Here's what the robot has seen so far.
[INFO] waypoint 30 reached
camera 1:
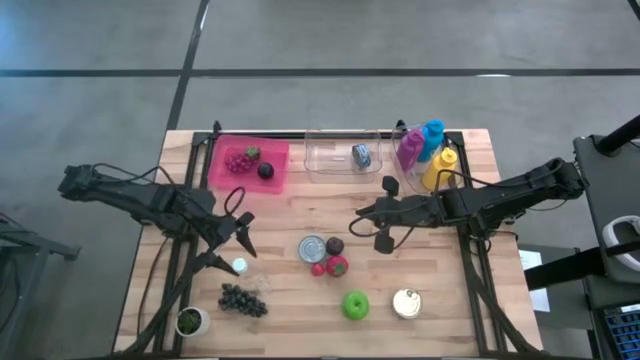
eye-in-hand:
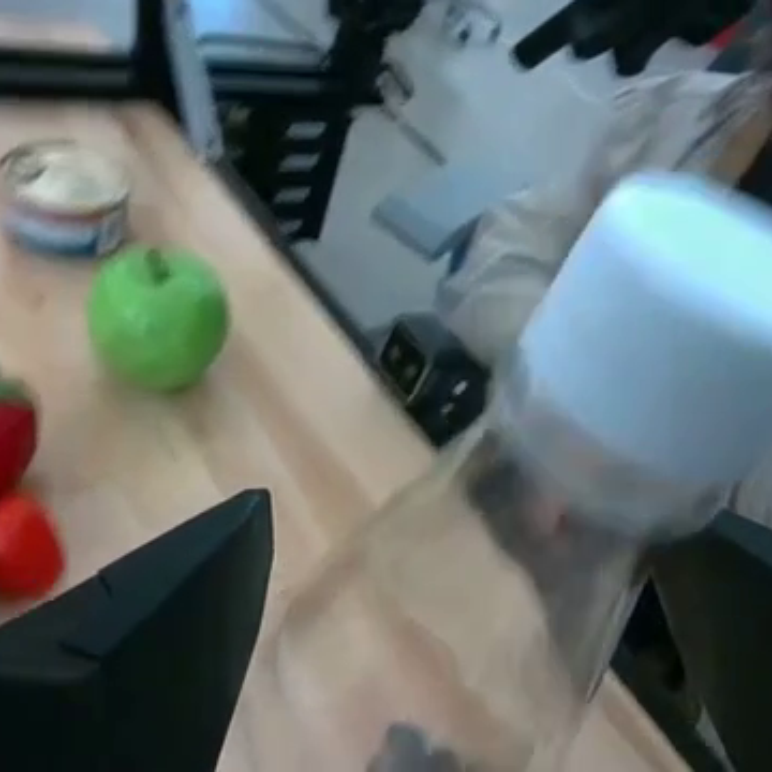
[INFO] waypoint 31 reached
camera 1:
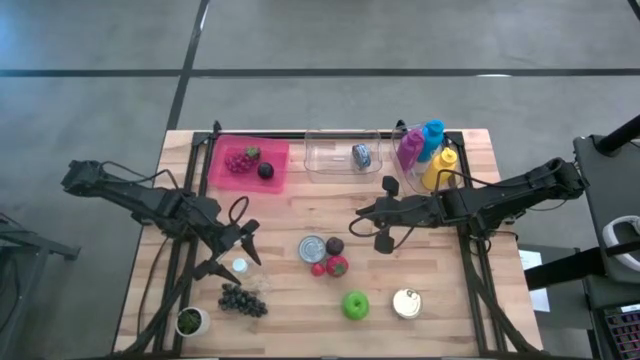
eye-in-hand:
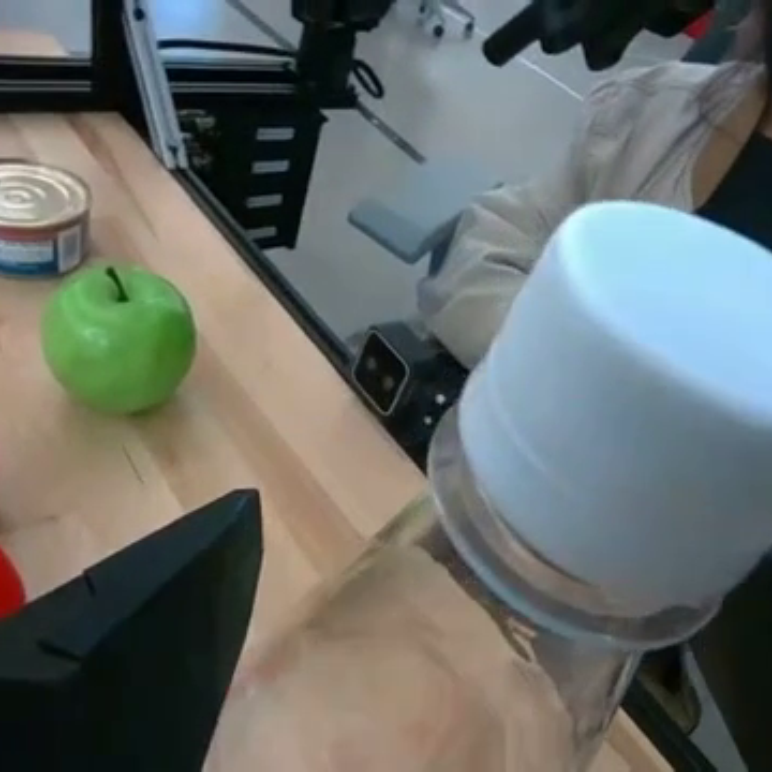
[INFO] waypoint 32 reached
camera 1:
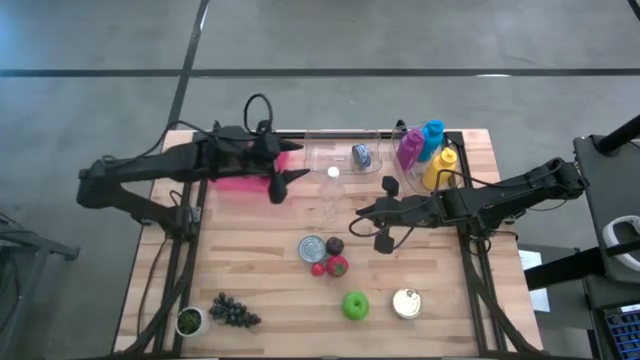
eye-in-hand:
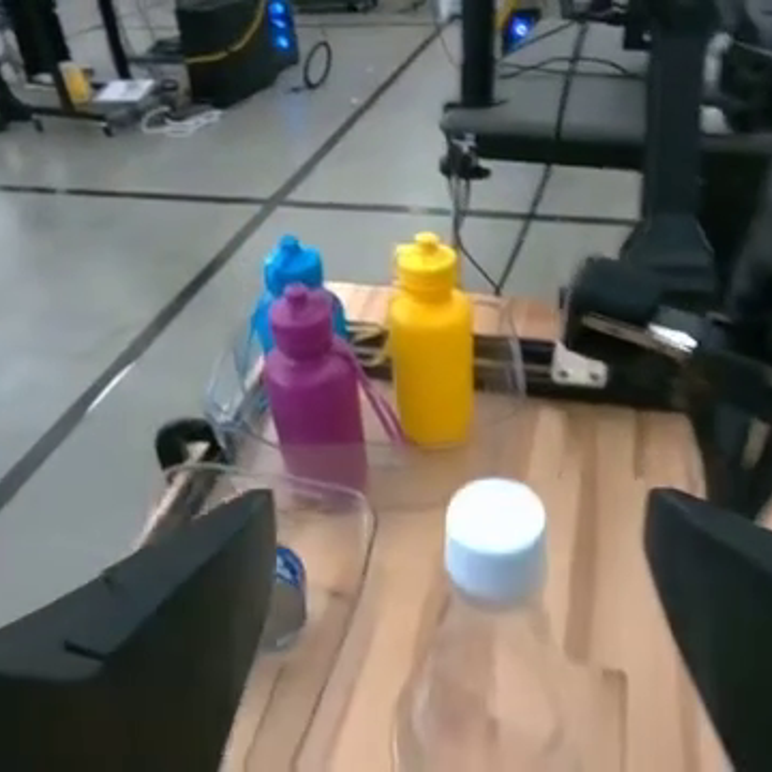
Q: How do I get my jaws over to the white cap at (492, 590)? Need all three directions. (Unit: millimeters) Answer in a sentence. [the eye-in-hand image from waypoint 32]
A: The three-part move needed to put the fingertips on the white cap at (492, 590) is 16 mm right, 70 mm down and 77 mm forward.
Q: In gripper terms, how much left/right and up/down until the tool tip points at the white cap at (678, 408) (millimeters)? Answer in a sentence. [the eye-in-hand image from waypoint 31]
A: Before approaching the white cap at (678, 408), the arm must first move 12 mm right and 36 mm up.
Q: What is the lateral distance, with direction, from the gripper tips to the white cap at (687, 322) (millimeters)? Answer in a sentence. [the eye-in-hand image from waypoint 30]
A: To line the gripper up with the white cap at (687, 322), it needs to move 18 mm right.
